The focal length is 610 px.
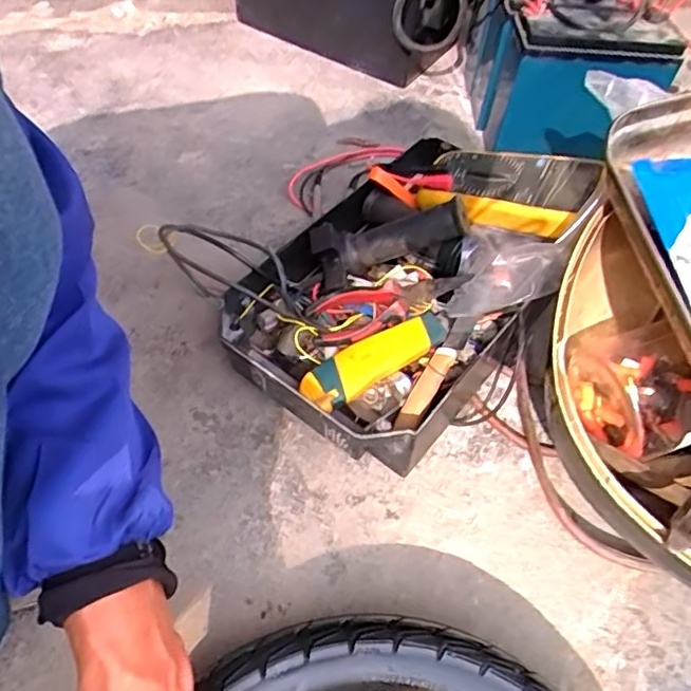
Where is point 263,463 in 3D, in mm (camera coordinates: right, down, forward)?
(-69, 100, 515)

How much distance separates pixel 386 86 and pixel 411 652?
752 millimetres

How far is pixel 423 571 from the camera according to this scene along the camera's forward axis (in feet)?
1.540

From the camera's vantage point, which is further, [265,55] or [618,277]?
[265,55]

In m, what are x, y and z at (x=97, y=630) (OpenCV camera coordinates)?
(-0.119, 0.136, 0.291)

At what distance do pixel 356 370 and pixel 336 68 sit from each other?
21.92 inches

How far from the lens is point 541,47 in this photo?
0.680 metres

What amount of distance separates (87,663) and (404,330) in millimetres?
345

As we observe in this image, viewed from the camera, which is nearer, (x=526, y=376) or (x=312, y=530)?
(x=312, y=530)

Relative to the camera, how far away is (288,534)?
48.0 cm

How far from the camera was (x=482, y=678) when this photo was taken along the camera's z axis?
364 mm

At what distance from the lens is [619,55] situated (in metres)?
0.678

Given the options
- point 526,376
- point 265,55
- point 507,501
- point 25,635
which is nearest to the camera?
point 25,635

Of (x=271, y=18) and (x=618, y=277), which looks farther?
(x=271, y=18)

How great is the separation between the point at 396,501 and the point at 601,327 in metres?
0.253

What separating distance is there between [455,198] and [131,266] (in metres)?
0.339

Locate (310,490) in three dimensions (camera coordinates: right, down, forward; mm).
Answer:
(-29, 120, 503)

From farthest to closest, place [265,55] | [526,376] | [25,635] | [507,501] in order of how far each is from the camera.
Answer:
[265,55] > [526,376] > [507,501] > [25,635]

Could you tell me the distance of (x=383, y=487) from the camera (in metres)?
0.507

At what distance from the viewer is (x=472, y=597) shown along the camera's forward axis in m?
0.462

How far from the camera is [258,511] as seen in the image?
0.490m

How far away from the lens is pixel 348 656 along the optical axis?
362mm

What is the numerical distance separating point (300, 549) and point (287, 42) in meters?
0.731
